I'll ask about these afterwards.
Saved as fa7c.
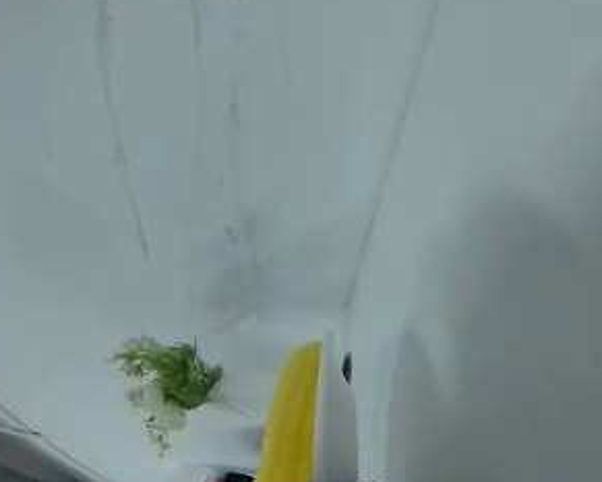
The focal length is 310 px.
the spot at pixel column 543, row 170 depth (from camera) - 9.4 cm
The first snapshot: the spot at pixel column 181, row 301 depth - 51.1 cm
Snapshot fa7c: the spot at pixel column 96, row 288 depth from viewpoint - 51.8 cm
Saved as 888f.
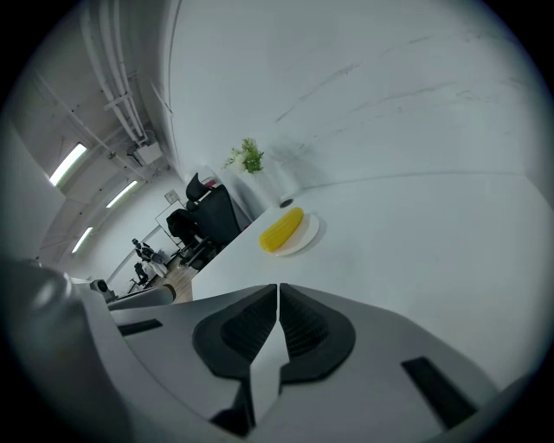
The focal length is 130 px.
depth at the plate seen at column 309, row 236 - 30.4 cm
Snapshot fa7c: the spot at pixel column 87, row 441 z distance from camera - 110.8 cm
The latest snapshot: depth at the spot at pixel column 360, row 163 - 35.1 cm
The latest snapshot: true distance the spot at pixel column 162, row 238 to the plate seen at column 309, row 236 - 572.3 cm
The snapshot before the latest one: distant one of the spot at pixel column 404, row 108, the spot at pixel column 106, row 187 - the spot at pixel column 106, row 187
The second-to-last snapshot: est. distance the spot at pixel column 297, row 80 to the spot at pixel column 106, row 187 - 27.8 cm
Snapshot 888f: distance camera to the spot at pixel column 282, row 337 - 15.1 cm
